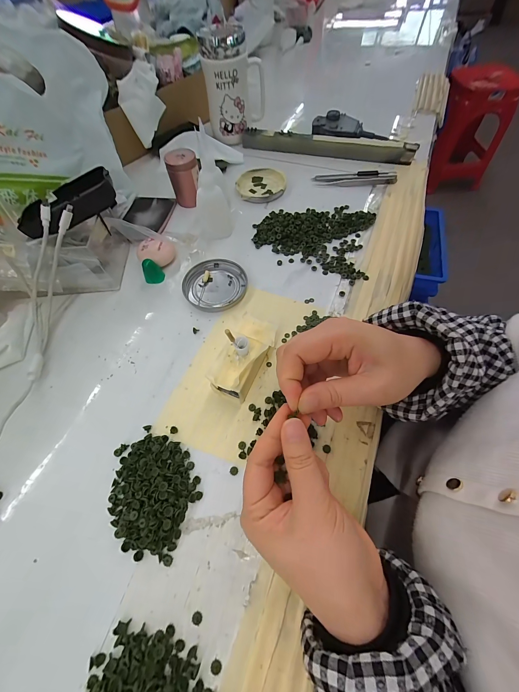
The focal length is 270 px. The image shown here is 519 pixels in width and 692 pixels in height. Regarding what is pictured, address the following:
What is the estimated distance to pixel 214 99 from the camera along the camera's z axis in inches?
18.05

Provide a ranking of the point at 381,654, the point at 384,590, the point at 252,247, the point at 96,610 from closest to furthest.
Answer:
the point at 381,654
the point at 384,590
the point at 96,610
the point at 252,247

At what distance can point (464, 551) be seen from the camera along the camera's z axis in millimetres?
183

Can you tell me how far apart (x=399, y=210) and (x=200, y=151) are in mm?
344

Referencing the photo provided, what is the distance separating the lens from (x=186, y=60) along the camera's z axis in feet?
1.624

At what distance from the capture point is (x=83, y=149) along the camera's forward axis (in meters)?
0.408

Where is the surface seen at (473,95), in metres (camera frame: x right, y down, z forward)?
(1.065, -1.245, 1.339)

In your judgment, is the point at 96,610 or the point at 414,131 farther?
the point at 414,131

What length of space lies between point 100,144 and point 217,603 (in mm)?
567

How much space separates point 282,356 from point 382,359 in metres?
0.070

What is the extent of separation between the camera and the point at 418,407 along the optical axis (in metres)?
0.228

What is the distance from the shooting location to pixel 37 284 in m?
0.300

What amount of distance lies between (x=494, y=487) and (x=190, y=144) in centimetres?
59.6

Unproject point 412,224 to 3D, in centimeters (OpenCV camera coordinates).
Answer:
(21.6, -17.3, 38.1)

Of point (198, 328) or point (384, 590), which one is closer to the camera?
point (384, 590)

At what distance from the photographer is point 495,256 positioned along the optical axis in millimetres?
1601

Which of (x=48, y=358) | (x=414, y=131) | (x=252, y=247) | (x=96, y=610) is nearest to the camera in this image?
(x=96, y=610)

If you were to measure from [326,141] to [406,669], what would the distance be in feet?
1.995

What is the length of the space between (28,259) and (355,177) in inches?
18.33

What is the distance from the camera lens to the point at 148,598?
20.0 centimetres

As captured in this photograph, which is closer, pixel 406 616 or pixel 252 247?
pixel 406 616

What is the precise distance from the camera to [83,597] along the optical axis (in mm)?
202

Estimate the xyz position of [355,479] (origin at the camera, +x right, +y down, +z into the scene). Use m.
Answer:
(0.082, 0.114, 0.231)
